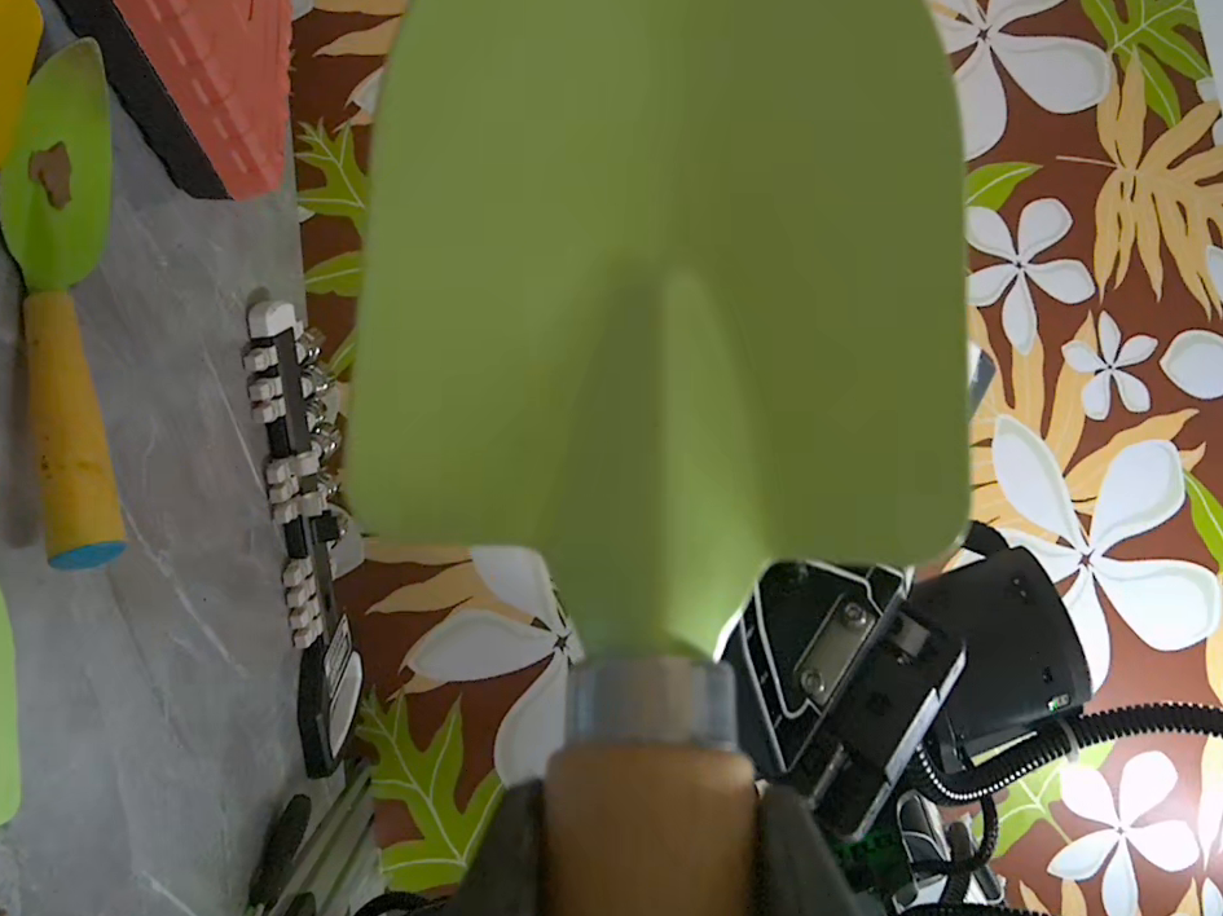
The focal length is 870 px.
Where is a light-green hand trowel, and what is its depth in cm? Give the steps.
Position in the image: (661, 330)
Endpoints: (348, 467), (964, 467)
Size in pixels = 964 - 348 = 616 px
Actual size ≈ 6.9 cm
Depth = focal length · actual size / size in pixels = 870 · 6.9 / 616 = 9.7 cm
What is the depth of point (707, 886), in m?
0.078
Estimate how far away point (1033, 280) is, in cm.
86.9
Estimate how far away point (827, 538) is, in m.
0.098
